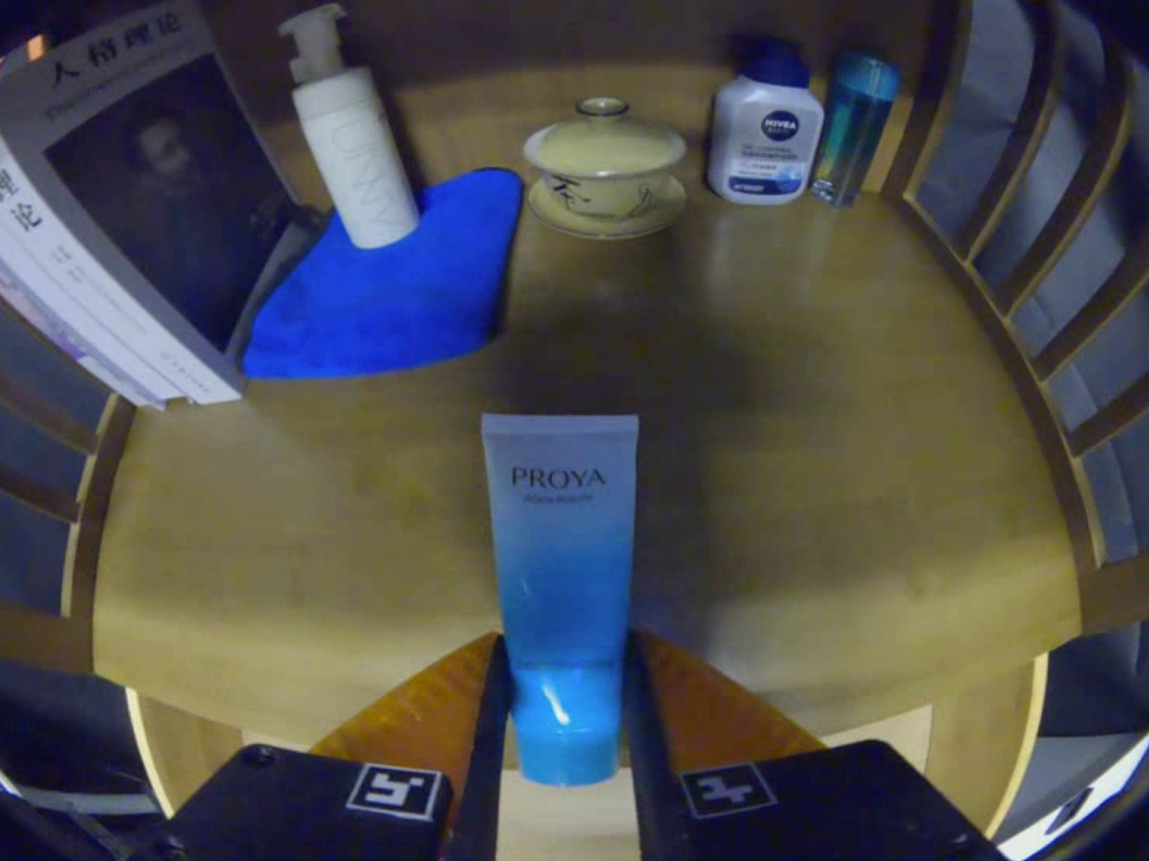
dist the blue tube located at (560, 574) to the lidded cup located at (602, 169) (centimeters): 19.8
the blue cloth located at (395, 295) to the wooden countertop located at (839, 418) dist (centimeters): 21.5
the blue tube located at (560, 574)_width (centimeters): 3.3
